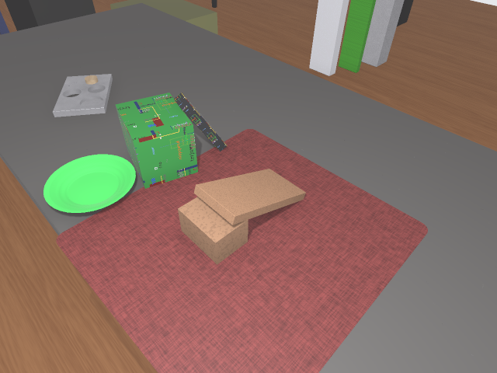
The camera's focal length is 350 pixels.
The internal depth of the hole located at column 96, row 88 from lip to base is 0.012 m.
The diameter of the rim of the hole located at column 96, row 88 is 0.042 m.
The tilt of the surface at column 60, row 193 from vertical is 63 deg.
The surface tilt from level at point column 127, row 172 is 28 deg.
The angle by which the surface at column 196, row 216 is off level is 0 deg.
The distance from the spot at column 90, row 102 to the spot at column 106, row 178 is 0.290 m.
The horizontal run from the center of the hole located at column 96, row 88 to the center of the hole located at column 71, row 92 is 0.058 m.
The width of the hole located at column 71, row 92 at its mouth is 0.043 m.
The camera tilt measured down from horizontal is 43 deg.
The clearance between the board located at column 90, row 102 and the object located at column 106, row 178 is 0.188 m.
